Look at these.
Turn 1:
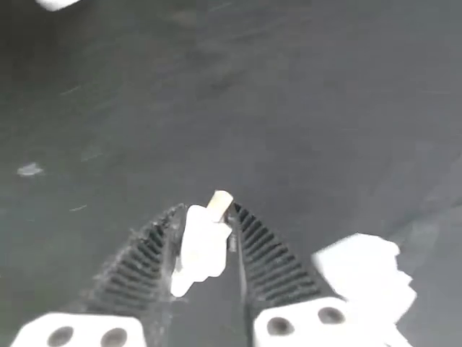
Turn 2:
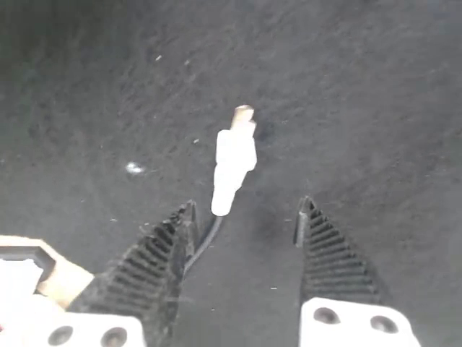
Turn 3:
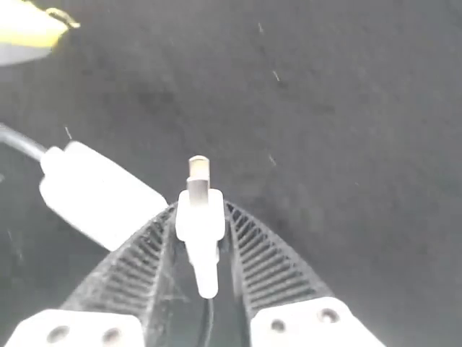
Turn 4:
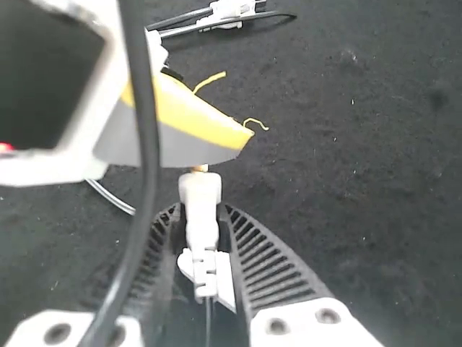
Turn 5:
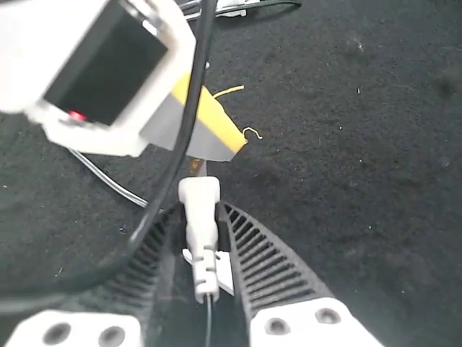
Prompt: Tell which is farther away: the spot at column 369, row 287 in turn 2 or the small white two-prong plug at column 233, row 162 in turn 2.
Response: Probably the small white two-prong plug at column 233, row 162 in turn 2.

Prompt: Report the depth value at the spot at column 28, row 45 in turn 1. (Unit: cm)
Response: I'd estimate 16.6 centimeters.

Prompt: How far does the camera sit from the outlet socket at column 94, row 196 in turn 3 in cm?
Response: 14.4 centimeters.

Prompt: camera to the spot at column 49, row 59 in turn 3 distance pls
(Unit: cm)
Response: Close to 16.1 centimeters.

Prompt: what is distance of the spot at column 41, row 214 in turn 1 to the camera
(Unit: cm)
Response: About 19.4 centimeters from the camera.

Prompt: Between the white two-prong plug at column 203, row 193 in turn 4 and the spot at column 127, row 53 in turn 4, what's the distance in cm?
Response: Straight line: 6.3 centimeters.

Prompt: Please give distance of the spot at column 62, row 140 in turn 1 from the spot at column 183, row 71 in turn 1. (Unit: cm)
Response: 7.9 centimeters or so.

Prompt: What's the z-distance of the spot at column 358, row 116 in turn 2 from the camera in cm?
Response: 14.4 centimeters.

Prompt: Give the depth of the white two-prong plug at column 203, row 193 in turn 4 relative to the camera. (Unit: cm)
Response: Estimated at 12.3 centimeters.

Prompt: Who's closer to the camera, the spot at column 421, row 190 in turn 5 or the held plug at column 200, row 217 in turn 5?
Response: Should be the held plug at column 200, row 217 in turn 5.

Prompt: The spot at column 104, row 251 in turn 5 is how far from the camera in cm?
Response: I'd say 18.7 centimeters.

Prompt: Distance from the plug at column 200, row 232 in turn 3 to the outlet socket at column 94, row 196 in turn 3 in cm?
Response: Straight line: 5.7 centimeters.

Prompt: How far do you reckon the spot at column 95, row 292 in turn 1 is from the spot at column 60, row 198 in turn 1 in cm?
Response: The distance is about 13.0 centimeters.

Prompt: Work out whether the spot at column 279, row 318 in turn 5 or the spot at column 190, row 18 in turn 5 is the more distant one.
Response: The spot at column 190, row 18 in turn 5 lies farther out.

